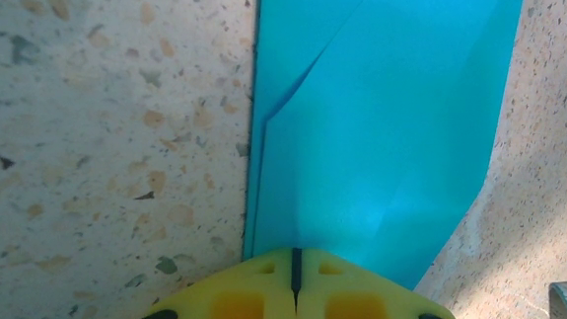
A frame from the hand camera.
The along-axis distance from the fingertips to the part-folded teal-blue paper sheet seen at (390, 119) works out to 2.1 cm.
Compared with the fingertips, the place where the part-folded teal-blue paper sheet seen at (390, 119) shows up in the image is higher.
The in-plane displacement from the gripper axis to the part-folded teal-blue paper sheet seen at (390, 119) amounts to 2.4 cm right and 3.0 cm up.
